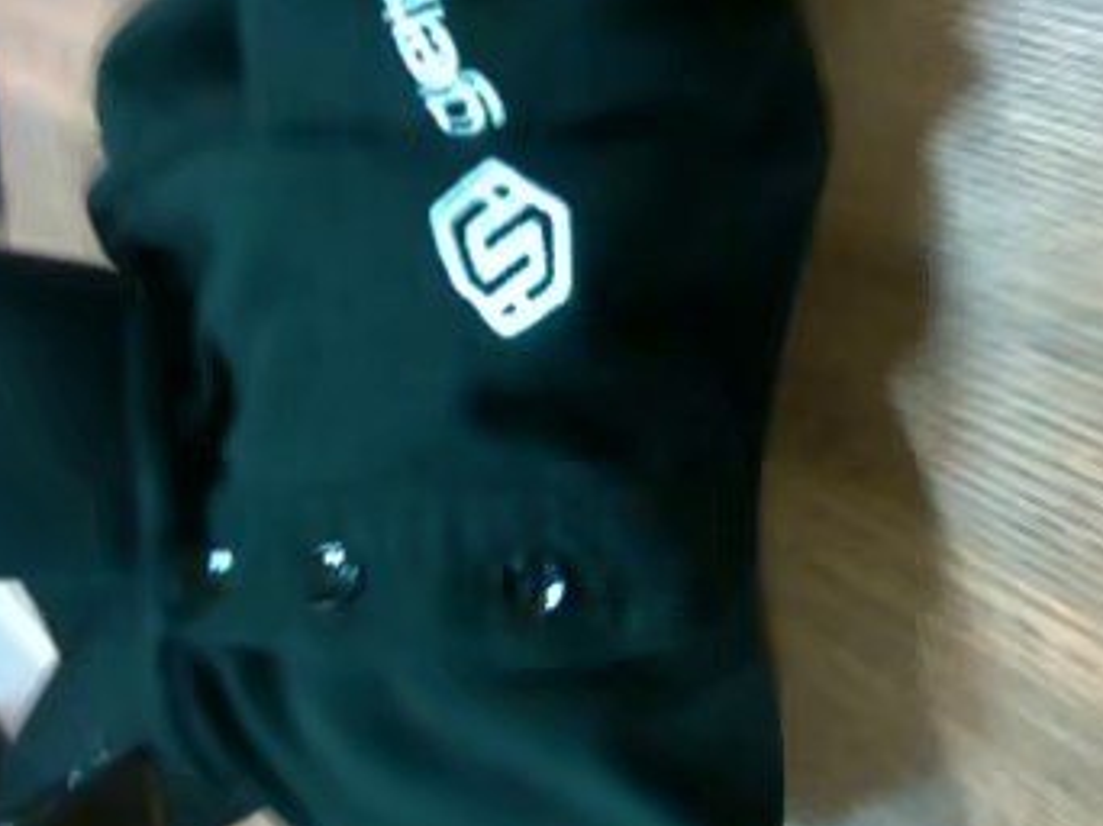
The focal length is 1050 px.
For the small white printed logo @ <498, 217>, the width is two centimetres.
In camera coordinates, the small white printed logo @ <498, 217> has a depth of fifteen centimetres.
